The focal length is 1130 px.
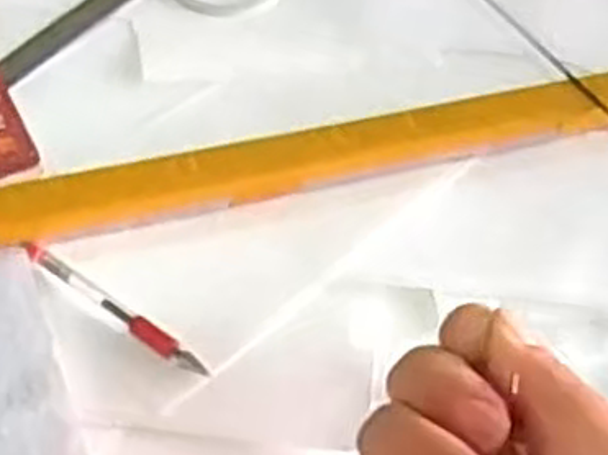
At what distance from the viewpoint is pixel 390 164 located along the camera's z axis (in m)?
0.696

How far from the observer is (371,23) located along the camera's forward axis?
80.7 cm

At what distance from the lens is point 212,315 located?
0.604 metres

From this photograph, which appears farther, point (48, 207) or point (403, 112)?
point (403, 112)

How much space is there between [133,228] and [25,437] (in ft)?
0.500

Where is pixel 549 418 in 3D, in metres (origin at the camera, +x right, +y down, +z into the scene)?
(0.057, 0.044, 0.266)

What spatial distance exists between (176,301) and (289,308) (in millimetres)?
60

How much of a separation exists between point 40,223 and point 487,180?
10.60 inches

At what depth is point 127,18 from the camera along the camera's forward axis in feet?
2.623

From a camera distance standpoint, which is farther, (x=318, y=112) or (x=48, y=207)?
(x=318, y=112)

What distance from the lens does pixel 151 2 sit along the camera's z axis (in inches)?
32.16

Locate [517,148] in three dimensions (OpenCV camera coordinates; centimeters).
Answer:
(13.7, -5.1, 72.0)

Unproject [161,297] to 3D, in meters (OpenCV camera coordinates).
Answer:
(-0.076, 0.036, 0.610)

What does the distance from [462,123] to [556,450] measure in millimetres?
482

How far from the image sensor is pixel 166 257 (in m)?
0.632

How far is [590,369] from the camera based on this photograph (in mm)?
585

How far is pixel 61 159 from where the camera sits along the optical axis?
2.240 feet

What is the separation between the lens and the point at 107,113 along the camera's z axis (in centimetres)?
71.9

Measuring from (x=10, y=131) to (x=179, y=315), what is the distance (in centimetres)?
18.1

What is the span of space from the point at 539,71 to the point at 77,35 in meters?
0.320
